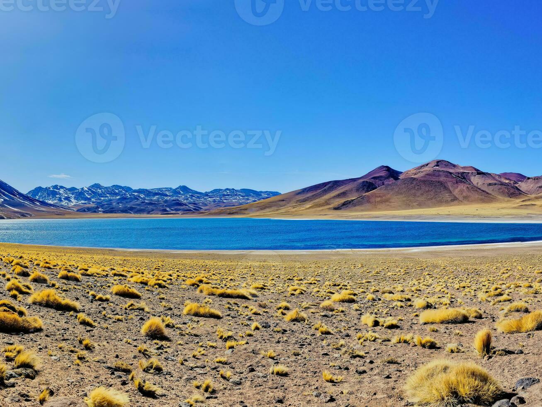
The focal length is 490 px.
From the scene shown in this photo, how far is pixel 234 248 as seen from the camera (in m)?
64.1

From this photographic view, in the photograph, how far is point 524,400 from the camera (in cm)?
723

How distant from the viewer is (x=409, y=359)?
35.6 feet

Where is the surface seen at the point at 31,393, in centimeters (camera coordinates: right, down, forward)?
(-357, 297, 859)

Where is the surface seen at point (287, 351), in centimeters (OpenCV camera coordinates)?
(51, 359, 1204)

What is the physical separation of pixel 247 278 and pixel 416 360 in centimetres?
1798

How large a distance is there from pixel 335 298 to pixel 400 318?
163 inches

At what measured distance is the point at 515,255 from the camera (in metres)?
37.3

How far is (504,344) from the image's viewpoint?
11192 millimetres

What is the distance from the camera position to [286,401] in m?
8.90

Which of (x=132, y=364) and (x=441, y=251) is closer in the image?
(x=132, y=364)

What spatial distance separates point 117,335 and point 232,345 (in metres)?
2.75

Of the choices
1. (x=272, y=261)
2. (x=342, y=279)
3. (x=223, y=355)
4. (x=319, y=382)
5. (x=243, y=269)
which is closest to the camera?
(x=319, y=382)

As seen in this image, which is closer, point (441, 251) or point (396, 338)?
point (396, 338)

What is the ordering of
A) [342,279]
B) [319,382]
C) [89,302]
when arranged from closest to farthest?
[319,382] → [89,302] → [342,279]

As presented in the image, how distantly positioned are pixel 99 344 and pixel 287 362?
163 inches

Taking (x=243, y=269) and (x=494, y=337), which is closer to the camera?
(x=494, y=337)

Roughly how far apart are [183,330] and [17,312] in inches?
148

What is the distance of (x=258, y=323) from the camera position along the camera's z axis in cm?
1475

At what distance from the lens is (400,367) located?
10.2 m

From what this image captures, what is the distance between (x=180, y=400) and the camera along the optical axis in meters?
8.93

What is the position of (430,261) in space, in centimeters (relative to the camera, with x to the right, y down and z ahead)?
(1217, 444, 3540)

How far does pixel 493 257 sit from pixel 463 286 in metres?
17.0
